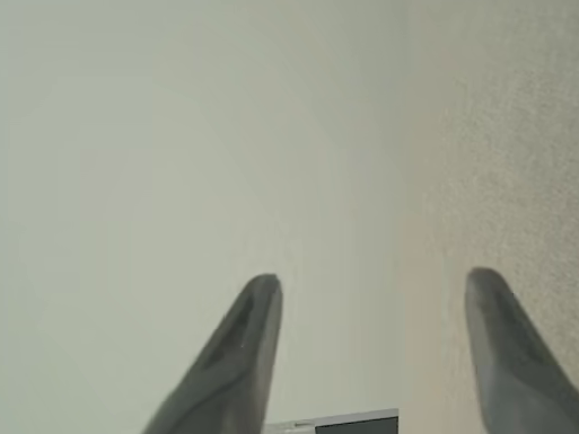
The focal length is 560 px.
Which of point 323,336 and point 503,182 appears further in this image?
point 323,336

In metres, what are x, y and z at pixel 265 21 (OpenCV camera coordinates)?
(-0.030, -0.249, 0.711)

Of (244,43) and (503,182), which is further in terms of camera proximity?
(244,43)

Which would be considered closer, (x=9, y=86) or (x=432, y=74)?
(x=432, y=74)

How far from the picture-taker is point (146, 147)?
793mm

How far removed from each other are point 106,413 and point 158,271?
309mm

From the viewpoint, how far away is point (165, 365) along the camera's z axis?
0.972 metres

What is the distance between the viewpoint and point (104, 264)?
2.881ft

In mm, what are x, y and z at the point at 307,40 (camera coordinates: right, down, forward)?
(23, -230, 720)

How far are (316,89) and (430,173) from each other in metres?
0.412

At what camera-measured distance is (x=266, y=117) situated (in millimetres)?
771

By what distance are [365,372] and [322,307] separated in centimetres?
17.3

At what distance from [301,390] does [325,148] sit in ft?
1.535

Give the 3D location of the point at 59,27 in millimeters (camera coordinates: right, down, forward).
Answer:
(-283, -235, 722)

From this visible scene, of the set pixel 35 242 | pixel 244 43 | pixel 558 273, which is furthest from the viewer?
pixel 35 242

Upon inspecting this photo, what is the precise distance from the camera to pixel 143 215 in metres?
0.842

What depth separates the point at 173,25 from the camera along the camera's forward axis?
718 mm

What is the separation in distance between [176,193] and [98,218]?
118 mm

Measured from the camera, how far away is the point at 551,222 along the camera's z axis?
20.3 centimetres

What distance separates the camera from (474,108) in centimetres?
27.6

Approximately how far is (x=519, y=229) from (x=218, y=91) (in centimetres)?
58.5

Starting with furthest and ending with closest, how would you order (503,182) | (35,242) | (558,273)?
1. (35,242)
2. (503,182)
3. (558,273)

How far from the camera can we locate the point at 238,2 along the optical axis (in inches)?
27.63
